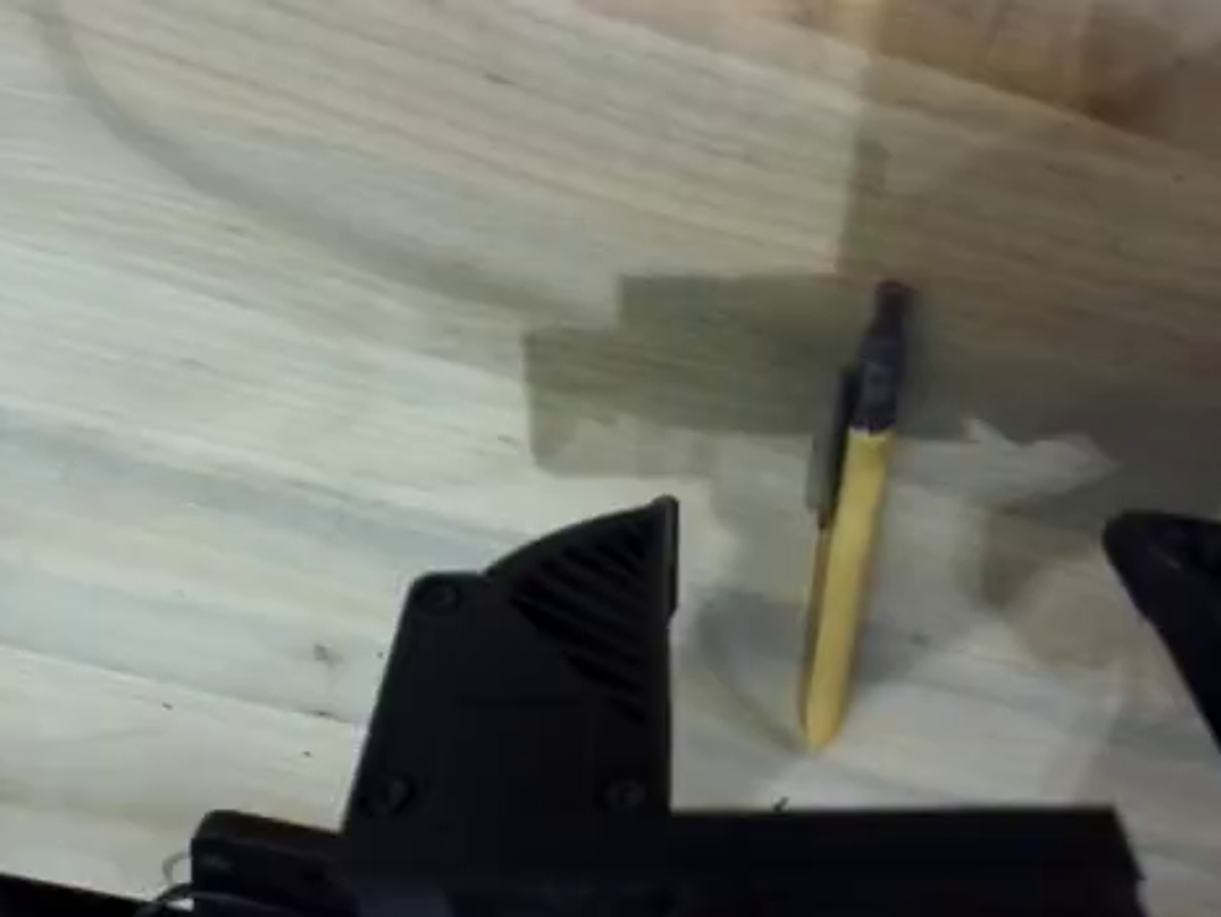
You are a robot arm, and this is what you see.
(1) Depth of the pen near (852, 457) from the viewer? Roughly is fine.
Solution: 0.23 metres.
